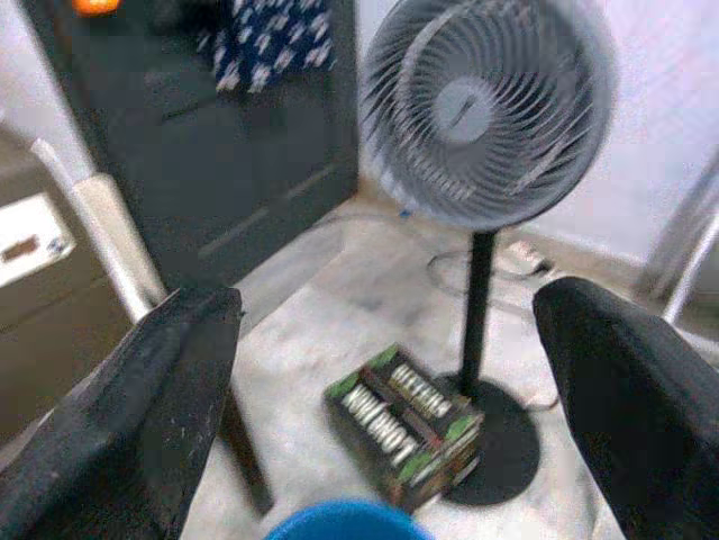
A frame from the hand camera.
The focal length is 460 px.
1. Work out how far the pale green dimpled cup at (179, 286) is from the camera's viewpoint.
I'd need a view that shows the pale green dimpled cup, and this one doesn't.
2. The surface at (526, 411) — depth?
The depth is 903 mm.
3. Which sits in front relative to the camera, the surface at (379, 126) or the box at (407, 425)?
Pretty sure it's the surface at (379, 126).
